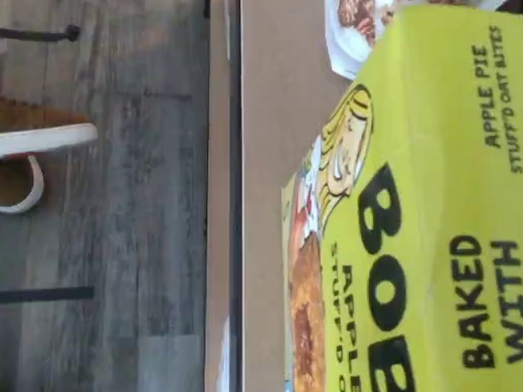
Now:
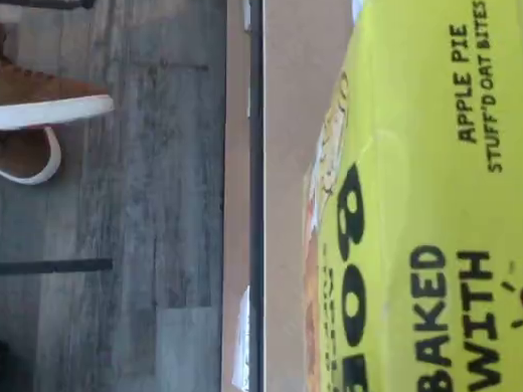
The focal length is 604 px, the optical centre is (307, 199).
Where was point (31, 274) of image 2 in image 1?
[13, 303]
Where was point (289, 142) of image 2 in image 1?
[266, 158]
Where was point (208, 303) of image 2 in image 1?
[191, 330]
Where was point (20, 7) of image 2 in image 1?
[6, 39]
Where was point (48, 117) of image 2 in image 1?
[32, 145]
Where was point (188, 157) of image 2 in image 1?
[171, 185]
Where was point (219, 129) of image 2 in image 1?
[202, 157]
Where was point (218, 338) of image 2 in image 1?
[201, 366]
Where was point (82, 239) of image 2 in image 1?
[64, 268]
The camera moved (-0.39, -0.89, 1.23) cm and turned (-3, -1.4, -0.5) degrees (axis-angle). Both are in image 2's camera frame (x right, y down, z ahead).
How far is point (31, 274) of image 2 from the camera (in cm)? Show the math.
Same point in image 1: (13, 303)
Lens distortion: small
With the camera's turn undone = (13, 303) rotated by (3, 1.4, 0.5) degrees = (32, 267)
Disparity in y = 267 − 274 = -7 px, too small to triangulate
Estimated depth ≈ 93.1 cm
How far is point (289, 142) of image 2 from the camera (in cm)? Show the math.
Same point in image 1: (266, 158)
Lens distortion: small
With the camera's turn undone = (266, 158) rotated by (3, 1.4, 0.5) degrees = (281, 126)
Disparity in y = 126 − 142 = -16 px
Pixels from centre = 126 − 199 = -73 px
Depth = (focal length × move down − pixels from centre × move ahead) / disparity = (604 × (-0.89) − (-73) × 1.23) / (-16) = (-537.56 − (-89.79)) / (-16) = -447.77 / (-16) = 28.0 cm
